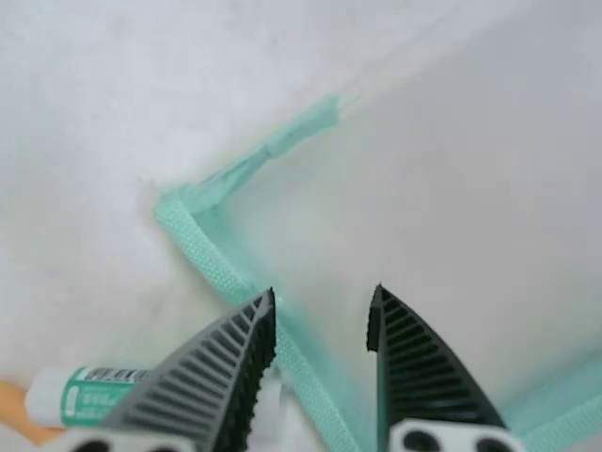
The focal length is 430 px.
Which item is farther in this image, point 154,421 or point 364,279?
point 364,279

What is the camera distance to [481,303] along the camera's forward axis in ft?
0.444

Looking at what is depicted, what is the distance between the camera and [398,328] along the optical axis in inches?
4.19

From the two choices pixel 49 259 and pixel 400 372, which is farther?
pixel 49 259

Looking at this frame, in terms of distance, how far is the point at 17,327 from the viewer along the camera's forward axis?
14.4 centimetres

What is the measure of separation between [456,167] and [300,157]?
48 millimetres

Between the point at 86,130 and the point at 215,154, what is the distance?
42mm

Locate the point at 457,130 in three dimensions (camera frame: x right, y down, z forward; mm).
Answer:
(50, -27, 128)

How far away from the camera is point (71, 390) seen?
13.1 centimetres

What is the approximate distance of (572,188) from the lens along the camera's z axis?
0.127 m

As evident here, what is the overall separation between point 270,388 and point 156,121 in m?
0.092

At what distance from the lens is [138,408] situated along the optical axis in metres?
0.086

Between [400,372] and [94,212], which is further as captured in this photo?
[94,212]

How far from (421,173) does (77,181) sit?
109mm

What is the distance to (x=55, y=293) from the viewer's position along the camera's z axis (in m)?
0.142

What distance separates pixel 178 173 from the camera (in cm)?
13.7

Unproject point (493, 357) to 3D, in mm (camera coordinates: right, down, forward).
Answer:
(65, 44, 139)
